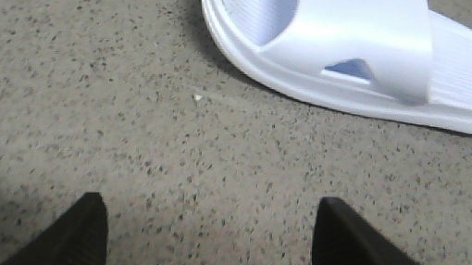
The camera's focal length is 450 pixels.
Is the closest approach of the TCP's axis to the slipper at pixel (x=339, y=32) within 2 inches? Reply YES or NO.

NO

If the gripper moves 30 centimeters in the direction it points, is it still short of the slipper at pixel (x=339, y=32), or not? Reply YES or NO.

NO

